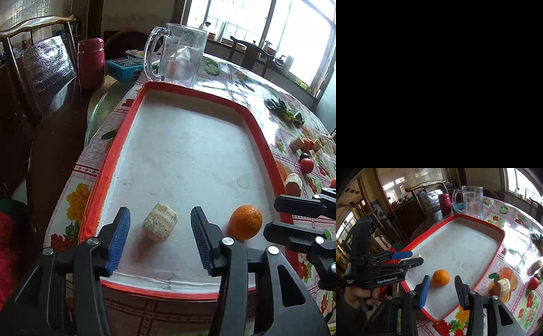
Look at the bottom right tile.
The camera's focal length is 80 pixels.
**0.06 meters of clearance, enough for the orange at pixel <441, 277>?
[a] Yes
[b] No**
[a]

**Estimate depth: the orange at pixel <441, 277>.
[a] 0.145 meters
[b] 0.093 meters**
[a]

